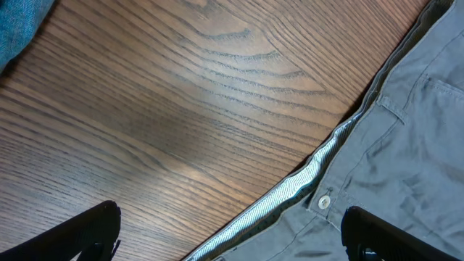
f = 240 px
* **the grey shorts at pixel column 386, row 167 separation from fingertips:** 25.1 cm
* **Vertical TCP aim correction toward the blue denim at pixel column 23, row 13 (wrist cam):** Up
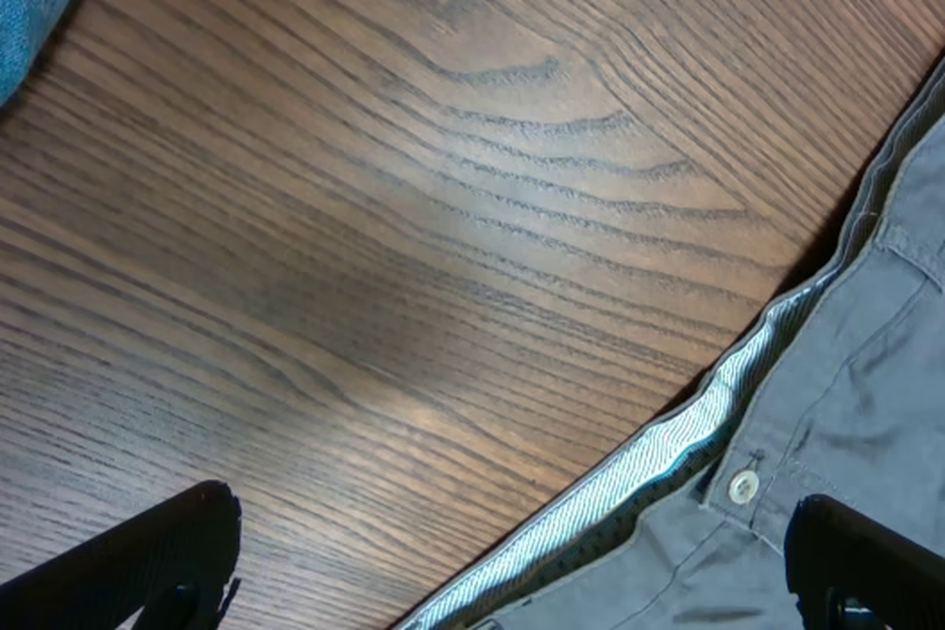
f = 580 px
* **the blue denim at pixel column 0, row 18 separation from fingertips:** 15.7 cm
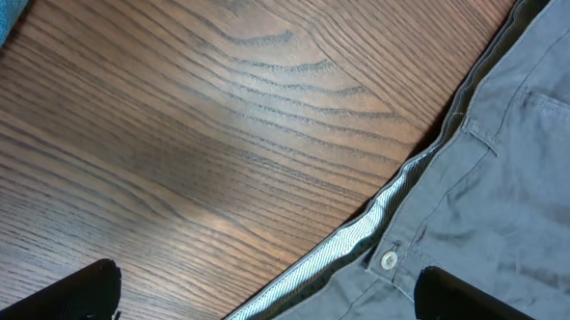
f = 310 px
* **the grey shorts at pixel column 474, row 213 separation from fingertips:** 25.1 cm
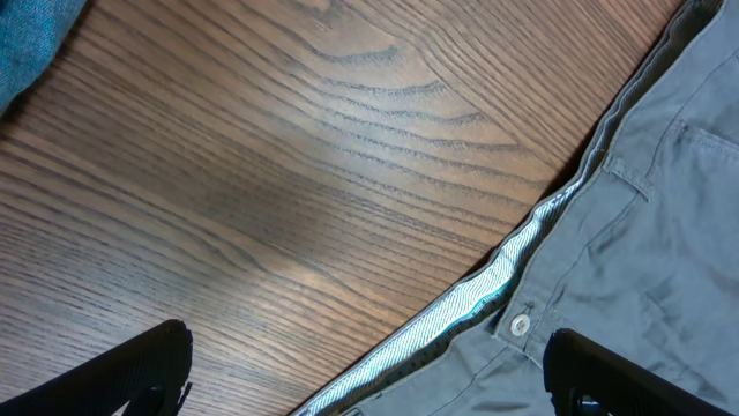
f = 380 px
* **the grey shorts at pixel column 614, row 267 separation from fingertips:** 25.1 cm
